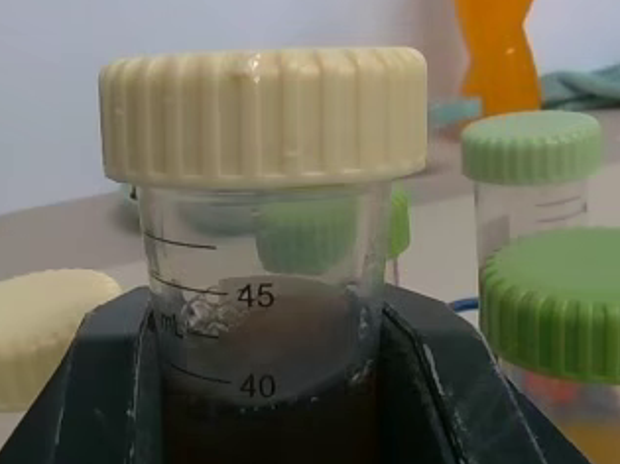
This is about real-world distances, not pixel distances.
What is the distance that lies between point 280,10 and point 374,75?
598mm

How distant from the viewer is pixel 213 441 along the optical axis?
80 mm

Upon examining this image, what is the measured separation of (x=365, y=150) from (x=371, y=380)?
0.085 ft

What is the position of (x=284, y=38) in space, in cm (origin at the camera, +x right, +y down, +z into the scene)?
(-2.2, -16.1, 65.3)

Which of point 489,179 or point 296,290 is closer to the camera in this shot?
point 296,290

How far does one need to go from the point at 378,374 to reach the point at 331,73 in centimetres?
3.4

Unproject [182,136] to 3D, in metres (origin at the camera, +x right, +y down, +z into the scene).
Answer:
(-0.012, -0.009, 0.070)

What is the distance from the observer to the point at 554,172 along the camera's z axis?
0.663 feet

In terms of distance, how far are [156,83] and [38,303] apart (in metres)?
0.078

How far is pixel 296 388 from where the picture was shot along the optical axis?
0.257 feet

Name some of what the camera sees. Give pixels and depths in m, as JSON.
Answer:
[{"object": "dark tube", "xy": [270, 415], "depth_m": 0.078}]

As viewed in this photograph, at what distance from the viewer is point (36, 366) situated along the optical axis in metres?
0.121

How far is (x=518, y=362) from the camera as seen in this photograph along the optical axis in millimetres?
122

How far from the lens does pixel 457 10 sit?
63.2 cm

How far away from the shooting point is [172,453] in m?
0.083

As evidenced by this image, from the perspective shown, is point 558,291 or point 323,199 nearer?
point 323,199

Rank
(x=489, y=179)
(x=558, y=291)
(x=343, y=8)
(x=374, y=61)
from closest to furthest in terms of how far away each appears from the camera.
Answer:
(x=374, y=61) < (x=558, y=291) < (x=489, y=179) < (x=343, y=8)

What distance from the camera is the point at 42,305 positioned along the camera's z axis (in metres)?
0.135
